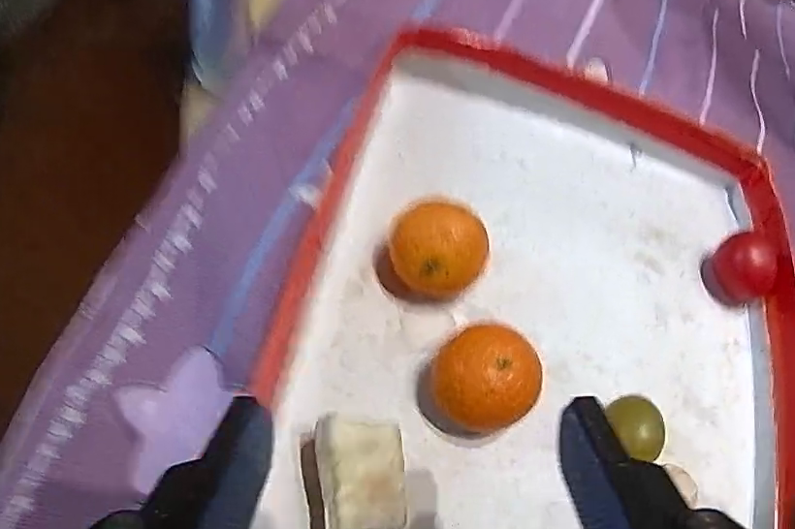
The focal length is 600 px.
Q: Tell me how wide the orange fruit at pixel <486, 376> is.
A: 0.035 metres
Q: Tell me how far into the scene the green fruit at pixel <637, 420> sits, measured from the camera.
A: 0.187 metres
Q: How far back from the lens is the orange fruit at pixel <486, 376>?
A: 0.177 metres
